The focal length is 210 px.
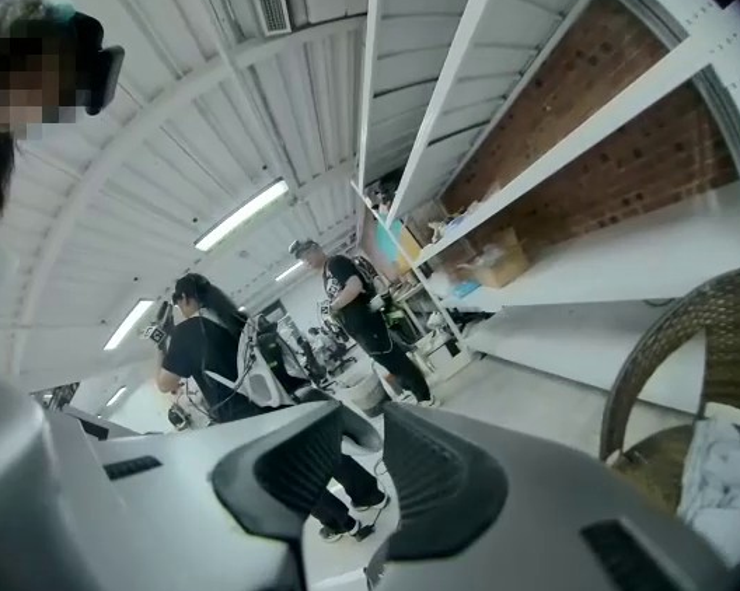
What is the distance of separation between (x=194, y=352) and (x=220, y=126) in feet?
6.269

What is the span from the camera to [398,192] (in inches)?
51.60

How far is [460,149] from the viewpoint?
1.156m

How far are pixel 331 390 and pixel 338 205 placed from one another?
11.816 feet

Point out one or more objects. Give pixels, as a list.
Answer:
- wicker laundry basket [629, 378]

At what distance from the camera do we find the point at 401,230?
6.388 ft

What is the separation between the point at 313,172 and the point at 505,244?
2.753 metres

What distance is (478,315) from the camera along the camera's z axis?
2.494 meters

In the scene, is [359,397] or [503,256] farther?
[359,397]

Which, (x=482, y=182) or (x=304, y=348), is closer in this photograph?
(x=482, y=182)

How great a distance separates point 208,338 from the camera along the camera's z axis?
2.455 feet

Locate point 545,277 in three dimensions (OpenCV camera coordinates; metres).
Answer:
(0.838, -0.089, 0.850)

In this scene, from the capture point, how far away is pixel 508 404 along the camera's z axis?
3.495ft

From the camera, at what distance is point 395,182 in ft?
5.087

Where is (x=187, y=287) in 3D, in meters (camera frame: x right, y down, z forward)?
(-0.844, -0.042, 0.794)

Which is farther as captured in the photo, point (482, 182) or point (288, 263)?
point (288, 263)

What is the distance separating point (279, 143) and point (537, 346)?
296.1 centimetres

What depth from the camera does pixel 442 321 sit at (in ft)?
8.521
